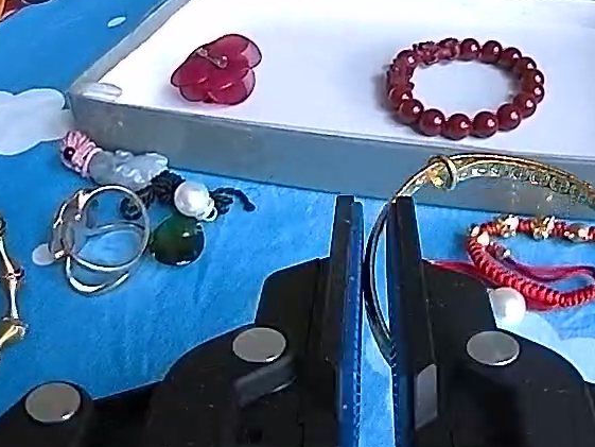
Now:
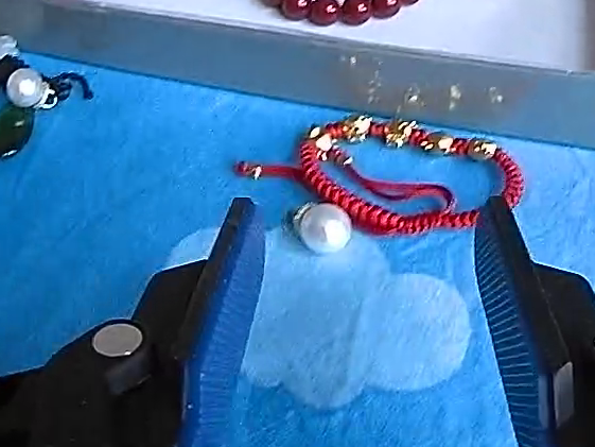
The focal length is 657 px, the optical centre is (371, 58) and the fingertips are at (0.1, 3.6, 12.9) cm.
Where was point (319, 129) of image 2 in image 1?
[478, 228]
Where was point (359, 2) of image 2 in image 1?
[487, 118]
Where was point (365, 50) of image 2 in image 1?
[501, 158]
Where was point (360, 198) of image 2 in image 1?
[526, 281]
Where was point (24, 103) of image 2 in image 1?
[192, 215]
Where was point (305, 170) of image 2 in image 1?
[476, 263]
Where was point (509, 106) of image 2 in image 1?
out of view
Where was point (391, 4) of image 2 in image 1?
[514, 118]
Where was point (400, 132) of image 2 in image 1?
[544, 226]
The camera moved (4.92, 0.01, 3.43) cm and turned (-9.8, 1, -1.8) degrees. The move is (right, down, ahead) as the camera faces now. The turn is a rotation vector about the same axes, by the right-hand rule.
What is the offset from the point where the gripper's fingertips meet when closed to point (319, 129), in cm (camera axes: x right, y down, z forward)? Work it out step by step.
In image 1: (478, 228)
Lens distortion: small
Without the rotation = (478, 228) rotated by (9.8, -1, 1.8) degrees = (460, 115)
Shift in x = 460 - 319 = 141 px
Pixels from centre = 460 - 371 = 89 px
Depth = (focal length * move right - pixels from centre * move ahead) / shift = (657 * 4.92 - 89 * 3.43) / 141 = (3232.44 - 305.27) / 141 = 2927.17 / 141 = 20.8 cm
Right of the camera = (x - centre x) * depth / focal length = (319 - 371) * 20.8 / 657 = -1.6 cm
Down from the camera = (y - centre y) * depth / focal length = (129 - 58) * 20.8 / 657 = 2.2 cm
From the fingertips = (right, down, depth) - fingertips = (-1.6, 2.2, 20.8) - (0.1, 3.6, 12.9) = (-1.7, -1.4, 7.9) cm
Between the fingers? no
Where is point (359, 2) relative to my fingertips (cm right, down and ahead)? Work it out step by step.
In image 1: (487, 118)
Lens distortion: small
Without the rotation = (487, 118) rotated by (9.8, -1, 1.8) degrees = (475, 9)
Shift in x = 475 - 359 = 116 px
Pixels from centre = 475 - 371 = 104 px
Depth = (focal length * move right - pixels from centre * move ahead) / shift = (657 * 4.92 - 104 * 3.43) / 116 = (3232.44 - 356.72) / 116 = 2875.72 / 116 = 24.8 cm
Right of the camera = (x - centre x) * depth / focal length = (359 - 371) * 24.8 / 657 = -0.5 cm
Down from the camera = (y - centre y) * depth / focal length = (2 - 58) * 24.8 / 657 = -2.1 cm
From the fingertips = (right, down, depth) - fingertips = (-0.5, -2.1, 24.8) - (0.1, 3.6, 12.9) = (-0.6, -5.7, 11.9) cm
Between the fingers? no
